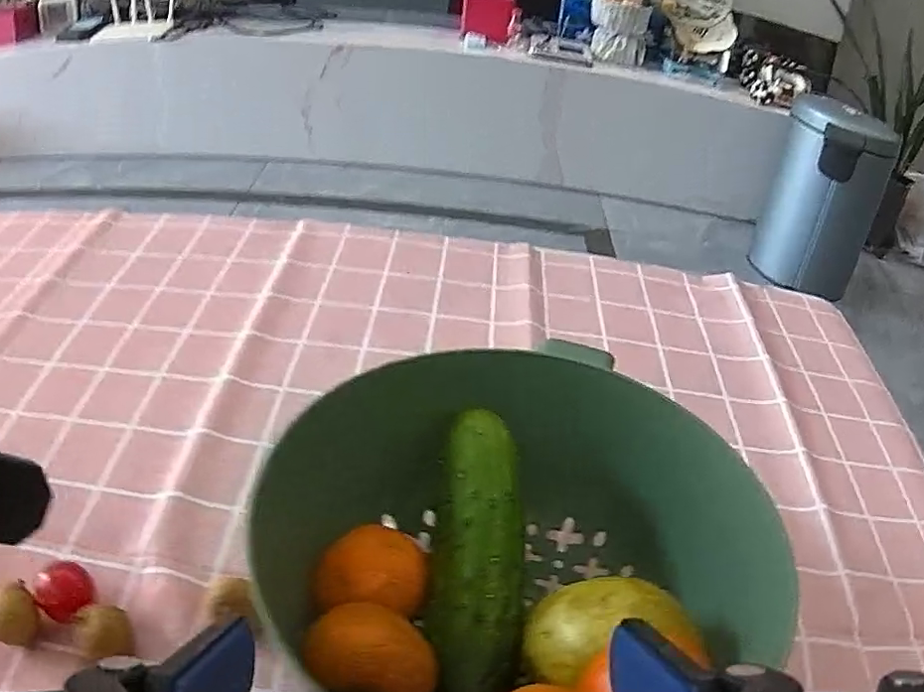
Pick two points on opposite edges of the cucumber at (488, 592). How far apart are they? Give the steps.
True size: about 3.6 cm
Opposite edges: (428, 586), (525, 597)
Apparent size = sqrt((525 - 428)^2 + (597 - 586)^2) = 98 px
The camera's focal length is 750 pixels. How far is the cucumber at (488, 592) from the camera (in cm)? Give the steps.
Depth = focal length * true size / apparent size = 750 * 3.6 / 98 = 27.6 cm
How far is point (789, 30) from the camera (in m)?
1.495
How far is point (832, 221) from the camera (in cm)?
126.8
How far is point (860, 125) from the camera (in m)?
1.151
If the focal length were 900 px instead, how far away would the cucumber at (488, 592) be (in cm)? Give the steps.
Depth = focal length * true size / apparent size = 900 * 3.6 / 98 = 33.1 cm
